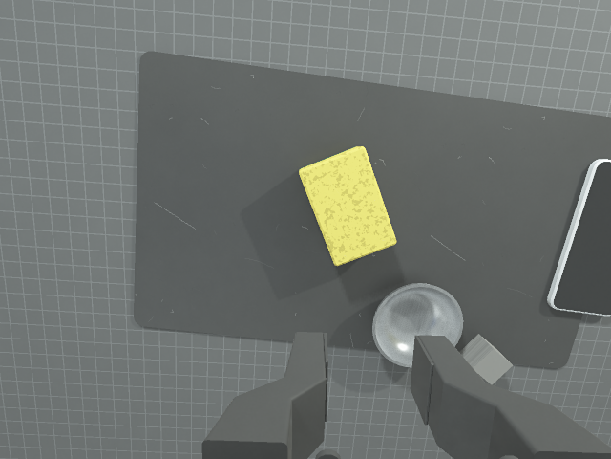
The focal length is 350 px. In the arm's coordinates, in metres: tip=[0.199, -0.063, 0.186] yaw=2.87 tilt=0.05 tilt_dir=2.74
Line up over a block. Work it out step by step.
Block: pixel (485, 359)
Spot straight below the gripper: (324, 232)
Offset right in the image ≈ 0.168 m
Offset up in the image ≈ -0.132 m
Image right, in the arm's axes = (cos(yaw), sin(yaw)) = (cos(2.87), sin(2.87)) = (-0.963, 0.268)
Image up, in the arm's axes = (-sin(yaw), cos(yaw)) = (-0.268, -0.963)
Move = offset right × image right + offset up × image up = 0.168 × (-0.963, 0.268) + (-0.132) × (-0.268, -0.963) = (-0.126, 0.172) m
Target = tip + move = (0.199, -0.063) + (-0.126, 0.172) = (0.073, 0.109) m
Distance to move = √((-0.126)² + 0.172²) = 0.213 m
Lined up to begin with (within 0.02 m)? 0.213 ≥ 0.02, so no
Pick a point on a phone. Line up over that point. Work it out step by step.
Phone: pixel (587, 250)
Spot straight below the gripper: (324, 232)
Offset right in the image ≈ 0.271 m
Offset up in the image ≈ -0.022 m
Image right, in the arm's axes = (cos(yaw), sin(yaw)) = (cos(2.87), sin(2.87)) = (-0.963, 0.268)
Image up, in the arm's axes = (-sin(yaw), cos(yaw)) = (-0.268, -0.963)
Move = offset right × image right + offset up × image up = 0.271 × (-0.963, 0.268) + (-0.022) × (-0.268, -0.963) = (-0.255, 0.094) m
Target = tip + move = (0.199, -0.063) + (-0.255, 0.094) = (-0.056, 0.031) m
Distance to move = √((-0.255)² + 0.094²) = 0.272 m
Lined up to begin with (within 0.02 m)? 0.272 ≥ 0.02, so no
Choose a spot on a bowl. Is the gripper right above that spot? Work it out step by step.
Bowl: pixel (414, 319)
Spot straight below the gripper: (324, 232)
Offset right in the image ≈ 0.102 m
Offset up in the image ≈ -0.101 m
Image right, in the arm's axes = (cos(yaw), sin(yaw)) = (cos(2.87), sin(2.87)) = (-0.963, 0.268)
Image up, in the arm's axes = (-sin(yaw), cos(yaw)) = (-0.268, -0.963)
Move = offset right × image right + offset up × image up = 0.102 × (-0.963, 0.268) + (-0.101) × (-0.268, -0.963) = (-0.071, 0.125) m
Target = tip + move = (0.199, -0.063) + (-0.071, 0.125) = (0.128, 0.062) m
Distance to move = √((-0.071)² + 0.125²) = 0.144 m
Lined up (within 0.02 m)? 0.144 ≥ 0.02, so no
